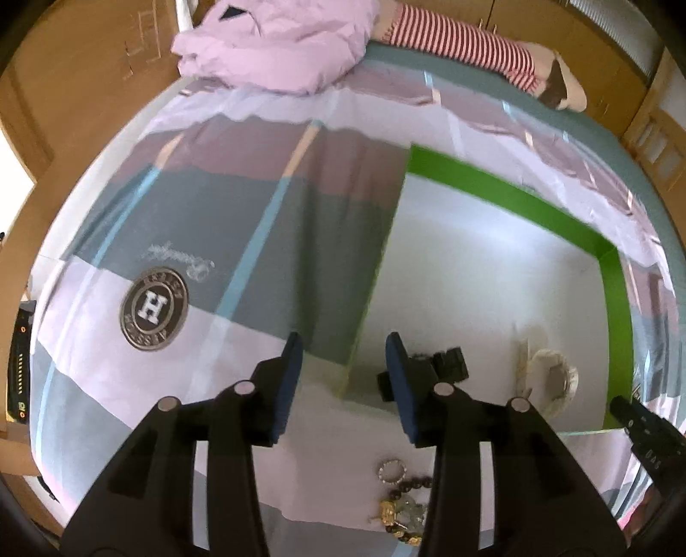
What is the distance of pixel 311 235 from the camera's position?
24.0 centimetres

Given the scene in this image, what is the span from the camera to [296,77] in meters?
0.334

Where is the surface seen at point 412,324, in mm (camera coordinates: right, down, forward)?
(56, 43, 209)

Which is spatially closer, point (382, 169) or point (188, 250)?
point (188, 250)

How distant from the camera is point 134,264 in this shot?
0.705 ft

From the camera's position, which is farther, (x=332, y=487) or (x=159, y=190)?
(x=159, y=190)

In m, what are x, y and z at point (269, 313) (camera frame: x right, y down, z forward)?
(-0.059, 0.033, 0.204)

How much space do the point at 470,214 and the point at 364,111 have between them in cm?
24.2

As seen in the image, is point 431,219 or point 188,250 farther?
point 431,219

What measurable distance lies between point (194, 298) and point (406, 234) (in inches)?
8.10

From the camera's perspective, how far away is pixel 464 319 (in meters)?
0.213

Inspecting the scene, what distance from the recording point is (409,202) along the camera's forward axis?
0.819 ft

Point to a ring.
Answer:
(391, 471)

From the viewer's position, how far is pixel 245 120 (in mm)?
326

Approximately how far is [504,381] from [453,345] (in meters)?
0.062

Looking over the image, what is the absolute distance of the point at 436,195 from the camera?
231 mm

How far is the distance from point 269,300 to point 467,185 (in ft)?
0.654

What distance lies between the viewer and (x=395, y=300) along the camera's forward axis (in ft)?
0.715
